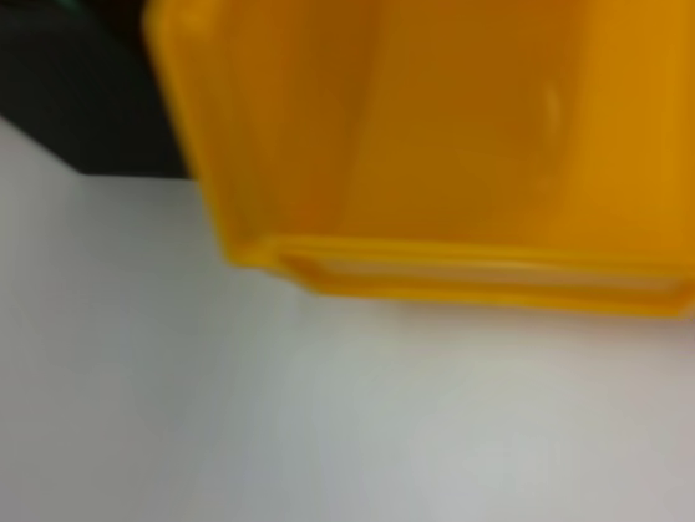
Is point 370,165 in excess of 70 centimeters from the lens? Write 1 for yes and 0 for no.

0

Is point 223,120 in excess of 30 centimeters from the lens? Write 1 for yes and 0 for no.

0

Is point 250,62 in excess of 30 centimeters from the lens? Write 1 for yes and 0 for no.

0

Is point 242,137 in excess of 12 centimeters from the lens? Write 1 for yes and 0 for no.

1

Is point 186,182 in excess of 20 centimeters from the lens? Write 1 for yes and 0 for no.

1

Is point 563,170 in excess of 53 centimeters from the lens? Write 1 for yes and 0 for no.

0

